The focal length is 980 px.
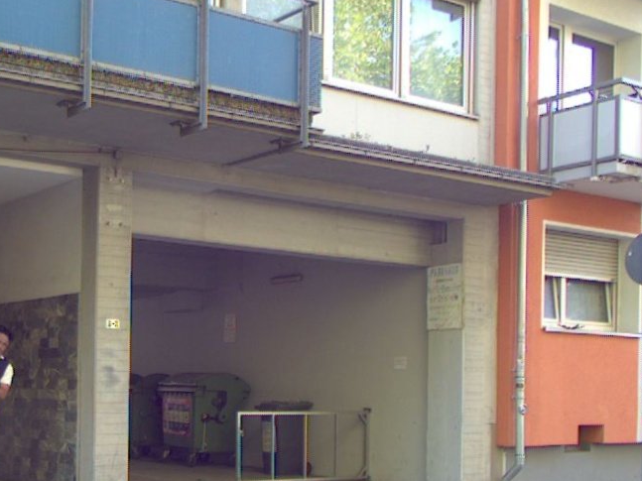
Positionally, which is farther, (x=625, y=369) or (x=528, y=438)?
(x=625, y=369)

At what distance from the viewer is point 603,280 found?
1534 cm

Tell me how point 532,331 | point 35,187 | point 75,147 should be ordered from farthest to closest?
1. point 532,331
2. point 35,187
3. point 75,147

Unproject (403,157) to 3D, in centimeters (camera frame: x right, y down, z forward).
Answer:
(80, -81, 1093)

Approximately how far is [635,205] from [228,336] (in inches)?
242

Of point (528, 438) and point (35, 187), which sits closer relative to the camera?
point (35, 187)

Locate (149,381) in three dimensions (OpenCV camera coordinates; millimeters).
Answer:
(-2854, 2249, 16228)

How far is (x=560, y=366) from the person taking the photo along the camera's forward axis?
1387cm

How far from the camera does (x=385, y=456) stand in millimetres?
13573

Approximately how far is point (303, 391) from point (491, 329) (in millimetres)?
3049

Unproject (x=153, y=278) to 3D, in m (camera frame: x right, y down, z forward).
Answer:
(-2.73, 0.57, 15.92)

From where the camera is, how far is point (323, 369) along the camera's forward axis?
47.8 feet

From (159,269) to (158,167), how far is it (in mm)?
6308

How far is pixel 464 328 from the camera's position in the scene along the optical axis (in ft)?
42.2

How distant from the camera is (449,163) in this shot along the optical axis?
11.3 meters

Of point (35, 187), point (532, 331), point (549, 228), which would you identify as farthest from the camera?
point (549, 228)

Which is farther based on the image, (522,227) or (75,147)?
(522,227)

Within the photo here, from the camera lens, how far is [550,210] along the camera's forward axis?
13933 millimetres

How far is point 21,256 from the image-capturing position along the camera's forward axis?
10.2m

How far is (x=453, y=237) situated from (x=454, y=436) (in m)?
2.38

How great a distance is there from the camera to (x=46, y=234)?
9.92 metres

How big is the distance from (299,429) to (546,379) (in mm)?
3215

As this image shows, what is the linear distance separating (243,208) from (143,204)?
4.49 feet
